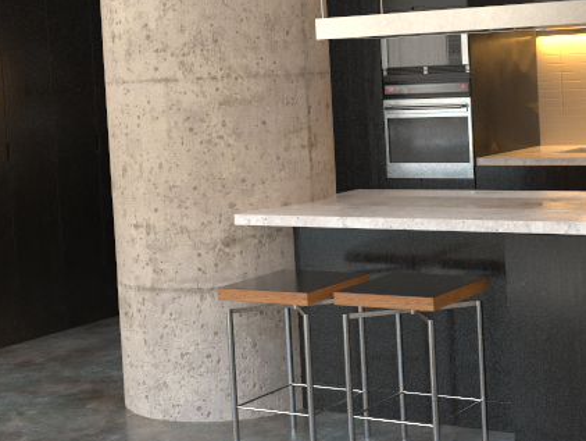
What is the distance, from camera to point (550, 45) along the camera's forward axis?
28.0ft

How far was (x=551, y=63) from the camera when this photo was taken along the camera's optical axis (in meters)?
8.53

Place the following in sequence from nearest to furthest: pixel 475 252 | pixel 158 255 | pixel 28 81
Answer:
pixel 475 252, pixel 158 255, pixel 28 81

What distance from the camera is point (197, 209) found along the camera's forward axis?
566 cm

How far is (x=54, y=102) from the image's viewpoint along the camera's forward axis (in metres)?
7.98

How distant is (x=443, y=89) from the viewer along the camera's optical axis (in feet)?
26.1

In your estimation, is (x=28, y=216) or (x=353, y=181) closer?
(x=28, y=216)

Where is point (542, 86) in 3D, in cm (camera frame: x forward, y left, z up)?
(861, -177, 94)

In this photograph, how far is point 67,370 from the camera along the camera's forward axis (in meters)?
7.01

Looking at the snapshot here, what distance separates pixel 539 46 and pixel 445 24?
3.76 m

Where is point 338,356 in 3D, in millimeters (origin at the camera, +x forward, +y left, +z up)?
(5709, -210, -619)

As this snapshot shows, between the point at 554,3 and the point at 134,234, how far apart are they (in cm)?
227

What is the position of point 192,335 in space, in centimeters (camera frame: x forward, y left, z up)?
(574, 45, -52)

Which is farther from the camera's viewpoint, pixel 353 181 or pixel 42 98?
pixel 353 181

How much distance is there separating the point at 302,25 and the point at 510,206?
4.42 ft

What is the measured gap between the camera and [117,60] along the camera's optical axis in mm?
5796

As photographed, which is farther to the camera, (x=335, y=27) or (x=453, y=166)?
(x=453, y=166)

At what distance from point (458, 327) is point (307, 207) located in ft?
2.89

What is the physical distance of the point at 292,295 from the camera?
4940 mm

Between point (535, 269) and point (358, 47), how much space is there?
12.7ft

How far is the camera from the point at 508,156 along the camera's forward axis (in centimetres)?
787

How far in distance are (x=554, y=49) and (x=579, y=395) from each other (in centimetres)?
437

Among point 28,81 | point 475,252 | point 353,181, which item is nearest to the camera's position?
point 475,252
